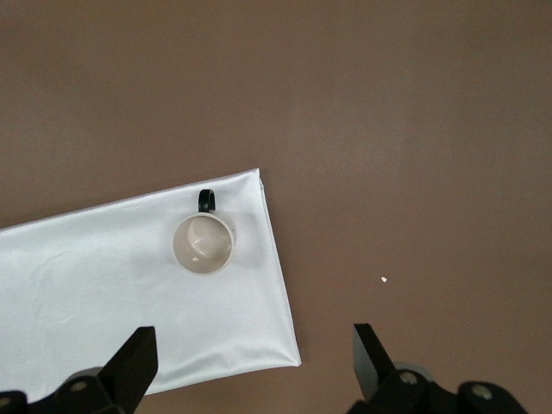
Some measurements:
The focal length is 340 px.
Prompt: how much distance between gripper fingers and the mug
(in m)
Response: ~0.427 metres

